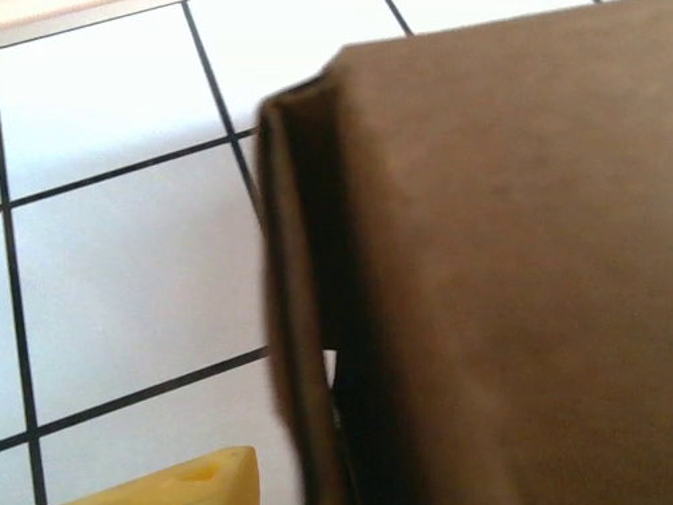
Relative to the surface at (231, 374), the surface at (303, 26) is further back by 85 millimetres.
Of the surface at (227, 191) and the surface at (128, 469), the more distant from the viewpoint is the surface at (227, 191).
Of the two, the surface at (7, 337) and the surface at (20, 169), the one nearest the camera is the surface at (7, 337).
